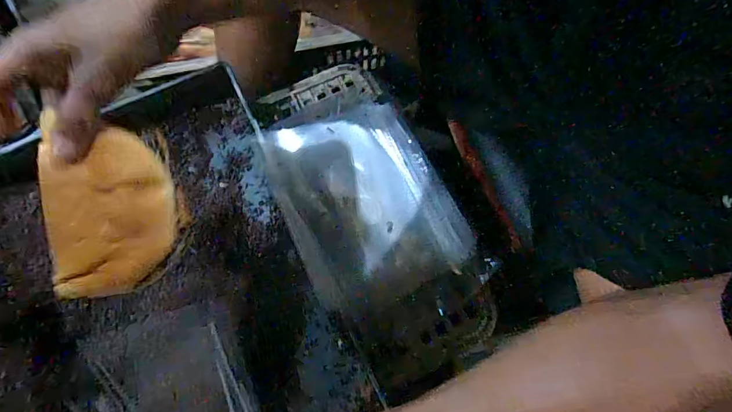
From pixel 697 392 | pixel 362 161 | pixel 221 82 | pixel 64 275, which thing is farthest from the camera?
pixel 221 82

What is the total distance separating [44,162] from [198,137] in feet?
0.82

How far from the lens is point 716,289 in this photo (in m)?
0.28

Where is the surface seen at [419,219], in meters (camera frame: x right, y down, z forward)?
(0.060, 0.016, 0.470)

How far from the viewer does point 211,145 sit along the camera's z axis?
1.722ft

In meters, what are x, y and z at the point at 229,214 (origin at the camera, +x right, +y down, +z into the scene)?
(-0.167, 0.011, 0.507)

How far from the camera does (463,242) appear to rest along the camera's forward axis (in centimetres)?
46.3

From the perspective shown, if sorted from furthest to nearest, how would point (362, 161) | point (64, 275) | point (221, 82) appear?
1. point (221, 82)
2. point (362, 161)
3. point (64, 275)

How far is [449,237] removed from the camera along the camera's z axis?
1.528ft

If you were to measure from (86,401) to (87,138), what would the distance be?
1.350ft

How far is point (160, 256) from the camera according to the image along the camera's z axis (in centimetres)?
30.6

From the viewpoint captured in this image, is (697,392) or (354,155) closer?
(697,392)

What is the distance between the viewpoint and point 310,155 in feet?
1.59

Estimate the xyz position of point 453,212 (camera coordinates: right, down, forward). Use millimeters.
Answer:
(100, 7, 471)

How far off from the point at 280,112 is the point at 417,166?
0.655 feet

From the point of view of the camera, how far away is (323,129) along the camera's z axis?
0.49m

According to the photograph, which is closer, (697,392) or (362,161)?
(697,392)

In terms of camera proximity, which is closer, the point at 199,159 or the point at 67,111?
the point at 67,111

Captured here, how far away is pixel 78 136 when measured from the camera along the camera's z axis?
280 millimetres

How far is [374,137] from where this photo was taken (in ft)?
1.61

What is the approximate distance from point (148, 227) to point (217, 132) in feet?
0.83

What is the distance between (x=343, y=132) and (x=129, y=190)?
0.834ft
